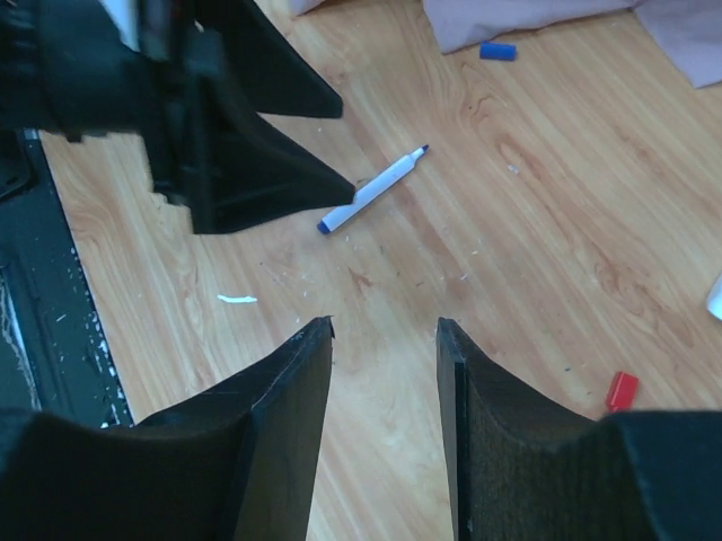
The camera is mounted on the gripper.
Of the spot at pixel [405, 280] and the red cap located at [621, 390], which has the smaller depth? the red cap located at [621, 390]
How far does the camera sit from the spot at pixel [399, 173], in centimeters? 38.9 cm
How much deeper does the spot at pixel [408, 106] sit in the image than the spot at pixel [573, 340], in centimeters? 8.7 cm
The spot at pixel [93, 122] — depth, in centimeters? 21.2 cm
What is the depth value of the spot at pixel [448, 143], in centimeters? 39.5 cm
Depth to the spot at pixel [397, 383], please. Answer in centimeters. 34.6 cm
